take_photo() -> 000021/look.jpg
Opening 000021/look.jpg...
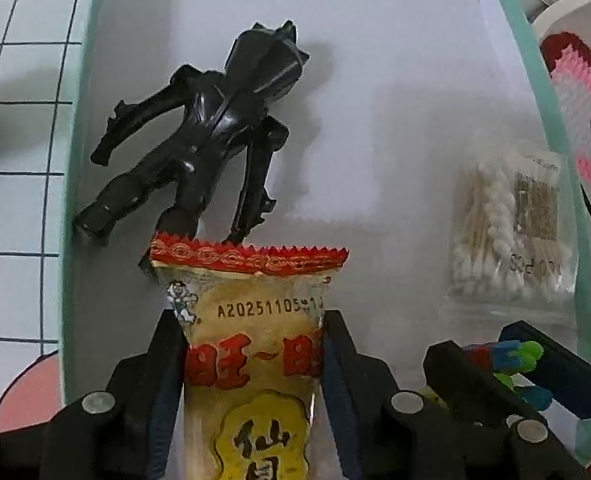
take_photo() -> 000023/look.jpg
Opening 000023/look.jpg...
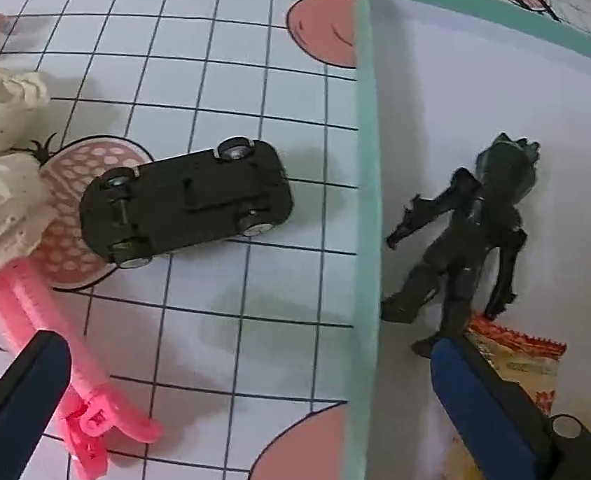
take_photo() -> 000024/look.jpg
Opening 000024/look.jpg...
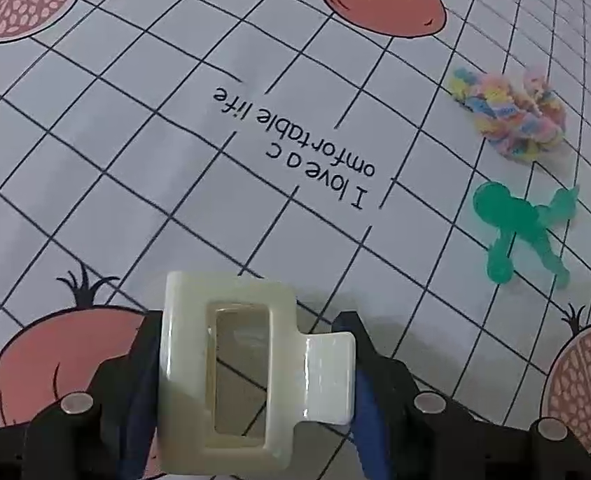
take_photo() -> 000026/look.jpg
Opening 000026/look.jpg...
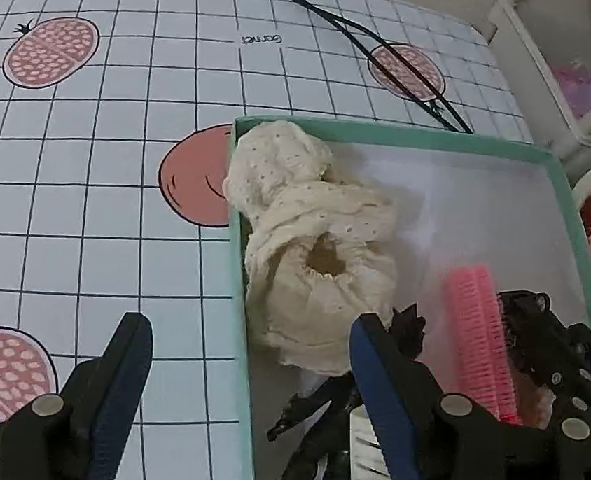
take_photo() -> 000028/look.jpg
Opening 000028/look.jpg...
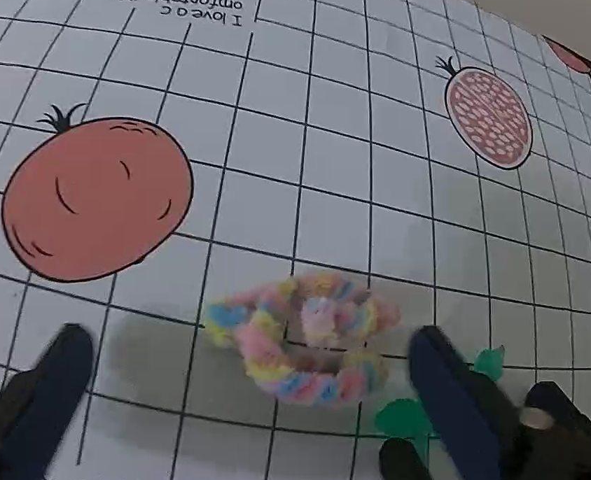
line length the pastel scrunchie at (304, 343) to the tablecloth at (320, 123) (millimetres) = 78
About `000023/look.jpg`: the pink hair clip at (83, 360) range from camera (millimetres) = 108
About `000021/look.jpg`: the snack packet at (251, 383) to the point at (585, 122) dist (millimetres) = 300
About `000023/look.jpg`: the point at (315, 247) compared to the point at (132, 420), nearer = point at (132, 420)
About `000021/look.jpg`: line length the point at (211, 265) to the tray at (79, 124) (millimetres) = 58
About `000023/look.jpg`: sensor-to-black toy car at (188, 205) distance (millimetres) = 123
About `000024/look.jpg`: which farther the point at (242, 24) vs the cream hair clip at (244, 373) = point at (242, 24)
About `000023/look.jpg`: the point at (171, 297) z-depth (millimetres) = 136
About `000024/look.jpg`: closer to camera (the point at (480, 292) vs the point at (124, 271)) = point at (124, 271)
